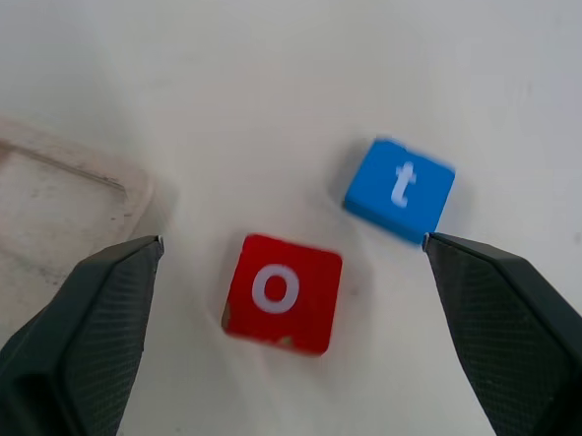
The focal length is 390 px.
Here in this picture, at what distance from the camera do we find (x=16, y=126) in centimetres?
14.7

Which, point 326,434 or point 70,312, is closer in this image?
point 70,312

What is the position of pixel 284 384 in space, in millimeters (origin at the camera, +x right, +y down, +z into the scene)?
(-2, 49, 113)

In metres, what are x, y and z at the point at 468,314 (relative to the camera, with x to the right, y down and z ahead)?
(0.038, 0.021, 0.084)

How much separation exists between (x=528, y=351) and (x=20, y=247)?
0.481 ft

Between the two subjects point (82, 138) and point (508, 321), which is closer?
point (508, 321)

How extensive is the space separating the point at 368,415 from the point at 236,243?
0.066 metres

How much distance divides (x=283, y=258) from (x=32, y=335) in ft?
0.258

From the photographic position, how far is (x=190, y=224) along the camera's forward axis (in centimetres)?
13.5

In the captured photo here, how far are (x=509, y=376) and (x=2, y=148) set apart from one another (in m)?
0.176

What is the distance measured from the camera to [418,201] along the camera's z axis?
0.450 feet

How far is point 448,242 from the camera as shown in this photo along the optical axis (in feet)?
0.312

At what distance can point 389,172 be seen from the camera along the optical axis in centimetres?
14.2

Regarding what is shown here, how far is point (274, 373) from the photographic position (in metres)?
0.114

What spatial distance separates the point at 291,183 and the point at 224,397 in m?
0.076

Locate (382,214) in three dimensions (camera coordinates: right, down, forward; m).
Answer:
(0.031, -0.001, 0.135)

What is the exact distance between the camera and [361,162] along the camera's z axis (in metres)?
0.150

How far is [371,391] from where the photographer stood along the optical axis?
0.369 ft

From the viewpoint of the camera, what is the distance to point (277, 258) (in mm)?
127

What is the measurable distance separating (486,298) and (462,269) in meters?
0.011

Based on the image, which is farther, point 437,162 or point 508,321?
point 437,162
